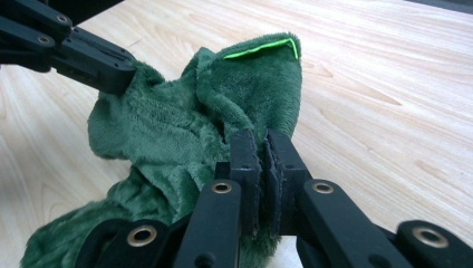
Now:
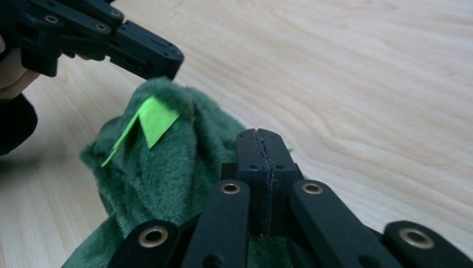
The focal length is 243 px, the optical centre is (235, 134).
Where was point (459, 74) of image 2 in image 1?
[376, 151]
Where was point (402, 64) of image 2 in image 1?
[332, 135]
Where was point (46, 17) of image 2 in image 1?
moved
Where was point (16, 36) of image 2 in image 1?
moved
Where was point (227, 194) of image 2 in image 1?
on the gripper
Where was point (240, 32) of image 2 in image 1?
hidden
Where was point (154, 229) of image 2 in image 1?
on the gripper
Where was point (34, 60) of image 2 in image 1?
moved
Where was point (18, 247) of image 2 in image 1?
out of view
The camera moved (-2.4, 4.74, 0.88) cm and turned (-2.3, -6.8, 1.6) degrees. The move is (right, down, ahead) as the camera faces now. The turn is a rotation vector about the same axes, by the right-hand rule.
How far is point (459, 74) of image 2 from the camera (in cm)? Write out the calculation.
Match in image 1: (376, 151)
Lens distortion: small
Corrected for the turn = (376, 151) rotated by (2.3, 6.8, -1.6) degrees = (418, 138)
Disparity in y = 138 - 74 = 64 px
Pixels from centre = 138 - 134 = 4 px
Depth = (focal length * move down - pixels from centre * move ahead) / disparity = (243 * 4.74 - 4 * 0.88) / 64 = (1151.82 - 3.52) / 64 = 1148.3 / 64 = 17.9 cm
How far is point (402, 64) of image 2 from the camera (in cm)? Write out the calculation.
Match in image 1: (332, 135)
Lens distortion: small
Corrected for the turn = (332, 135) rotated by (2.3, 6.8, -1.6) degrees = (367, 122)
Disparity in y = 122 - 64 = 58 px
Pixels from centre = 122 - 134 = -12 px
Depth = (focal length * move down - pixels from centre * move ahead) / disparity = (243 * 4.74 - (-12) * 0.88) / 58 = (1151.82 - (-10.56)) / 58 = 1162.38 / 58 = 20.0 cm
